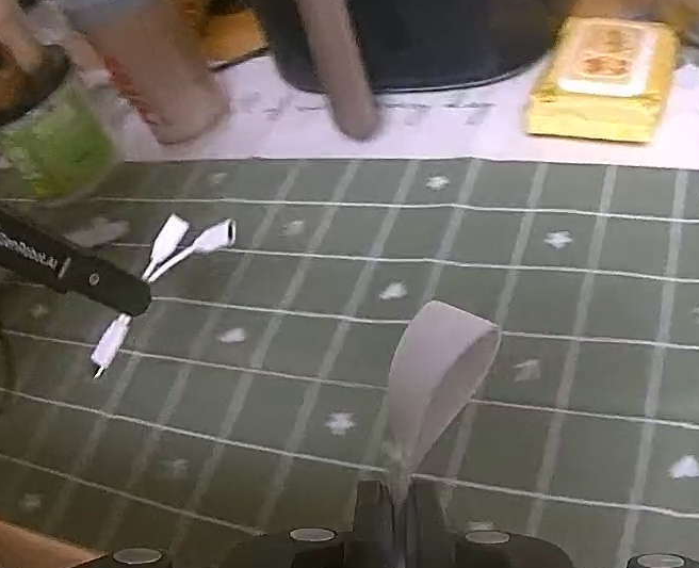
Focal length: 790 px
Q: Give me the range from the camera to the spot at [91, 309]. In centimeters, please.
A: ~59.3 centimeters
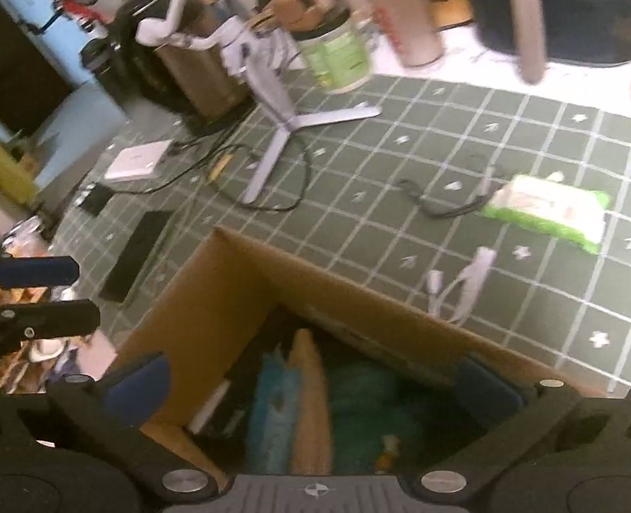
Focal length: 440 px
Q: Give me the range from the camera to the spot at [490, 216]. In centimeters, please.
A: ~40.2 centimeters
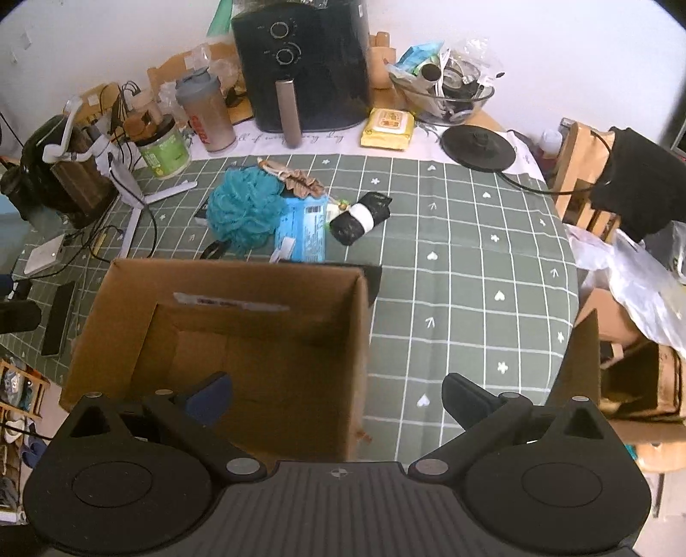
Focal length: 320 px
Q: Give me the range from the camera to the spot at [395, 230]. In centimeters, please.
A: ~46.4 centimeters
